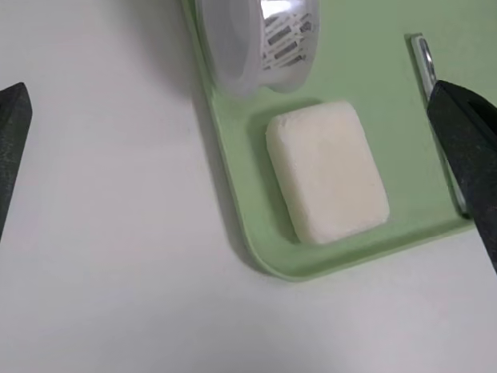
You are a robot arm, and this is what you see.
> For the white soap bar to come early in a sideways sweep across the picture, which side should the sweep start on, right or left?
Right.
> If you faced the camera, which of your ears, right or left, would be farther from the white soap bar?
Right.
